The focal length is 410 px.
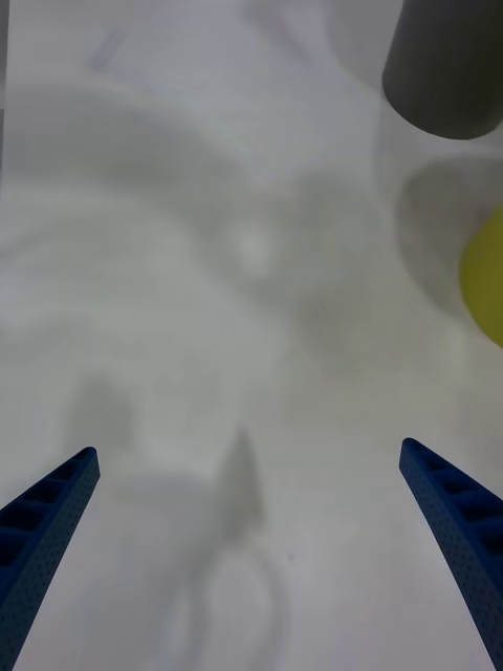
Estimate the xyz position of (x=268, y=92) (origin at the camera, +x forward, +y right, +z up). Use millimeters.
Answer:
(492, 26, 296)

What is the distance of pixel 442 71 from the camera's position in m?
0.432

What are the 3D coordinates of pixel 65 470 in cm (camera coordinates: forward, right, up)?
(13.0, -5.8, -4.2)

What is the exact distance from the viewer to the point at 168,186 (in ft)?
1.336

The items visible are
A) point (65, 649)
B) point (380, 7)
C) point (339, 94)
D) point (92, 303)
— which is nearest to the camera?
point (65, 649)

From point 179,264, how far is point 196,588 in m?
0.258

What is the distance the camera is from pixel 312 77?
516 millimetres

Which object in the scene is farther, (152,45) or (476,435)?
(152,45)

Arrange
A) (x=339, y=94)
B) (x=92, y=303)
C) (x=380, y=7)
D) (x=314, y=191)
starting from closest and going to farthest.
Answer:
(x=92, y=303) < (x=314, y=191) < (x=339, y=94) < (x=380, y=7)

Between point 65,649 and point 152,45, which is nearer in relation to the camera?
point 65,649

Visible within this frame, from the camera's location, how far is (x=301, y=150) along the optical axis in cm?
45.6

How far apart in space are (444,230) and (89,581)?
1.484 feet

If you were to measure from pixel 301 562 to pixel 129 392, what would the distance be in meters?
0.179

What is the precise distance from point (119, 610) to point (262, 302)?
10.00 inches

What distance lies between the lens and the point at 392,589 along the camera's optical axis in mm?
298

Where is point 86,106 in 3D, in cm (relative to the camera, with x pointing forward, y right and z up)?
(43.7, -17.2, 24.9)

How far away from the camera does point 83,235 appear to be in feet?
1.217

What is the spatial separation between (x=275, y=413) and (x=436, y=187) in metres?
0.327

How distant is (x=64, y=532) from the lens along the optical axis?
0.114 m

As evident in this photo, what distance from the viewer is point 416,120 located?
49.3 centimetres

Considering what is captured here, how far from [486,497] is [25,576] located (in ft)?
0.394

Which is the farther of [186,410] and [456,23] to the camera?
[456,23]

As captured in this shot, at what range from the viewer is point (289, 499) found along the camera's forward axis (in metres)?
0.308
